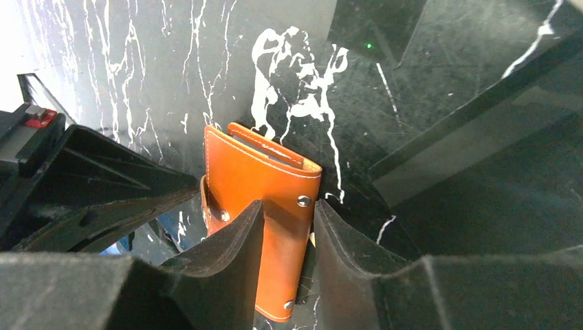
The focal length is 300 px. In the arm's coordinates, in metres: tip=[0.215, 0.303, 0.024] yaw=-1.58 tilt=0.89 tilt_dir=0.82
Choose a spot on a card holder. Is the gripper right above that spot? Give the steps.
Card holder: at (256, 170)
Where the gripper would land: (288, 206)
Offset right in the image ≈ -0.018 m
Offset up in the image ≈ 0.016 m
Image right, in the arm's axes = (cos(yaw), sin(yaw)) = (cos(-1.58), sin(-1.58)) = (-0.009, -1.000)
Image up, in the arm's axes = (-sin(yaw), cos(yaw)) = (1.000, -0.009)
Move = offset right × image right + offset up × image up = -0.018 × (-0.009, -1.000) + 0.016 × (1.000, -0.009) = (0.016, 0.018) m
Goal = tip + move = (0.215, 0.303) + (0.016, 0.018) = (0.231, 0.321) m
Distance to move = √(0.016² + 0.018²) = 0.024 m
Lined up (within 0.02 m)? 0.024 ≥ 0.02, so no
